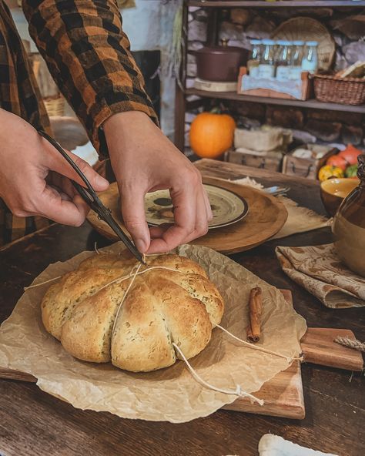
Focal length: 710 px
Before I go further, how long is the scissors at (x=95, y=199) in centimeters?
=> 21.4 centimeters
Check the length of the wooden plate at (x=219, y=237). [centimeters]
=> 33.6 centimeters
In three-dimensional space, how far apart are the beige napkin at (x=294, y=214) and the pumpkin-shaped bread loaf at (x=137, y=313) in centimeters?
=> 56.6 centimeters
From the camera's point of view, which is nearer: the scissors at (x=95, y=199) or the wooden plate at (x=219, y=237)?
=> The scissors
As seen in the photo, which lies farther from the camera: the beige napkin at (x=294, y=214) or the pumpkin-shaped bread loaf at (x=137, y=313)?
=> The beige napkin
